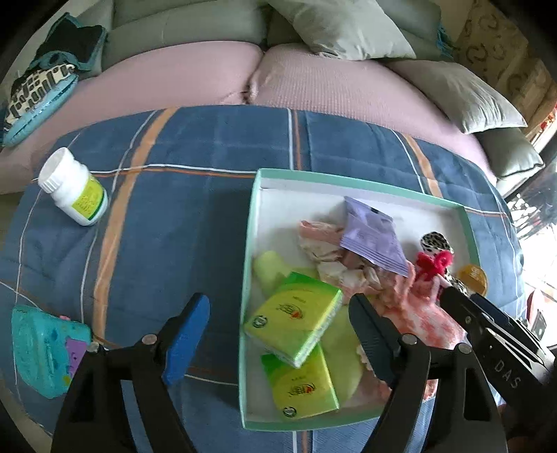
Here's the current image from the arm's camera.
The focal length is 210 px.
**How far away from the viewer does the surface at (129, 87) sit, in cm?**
Looks like 33.0 cm.

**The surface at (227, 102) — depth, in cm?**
34.3 cm.

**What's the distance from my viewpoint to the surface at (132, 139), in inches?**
That's 9.6 in.

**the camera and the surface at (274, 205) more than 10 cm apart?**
yes

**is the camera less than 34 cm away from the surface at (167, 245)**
yes

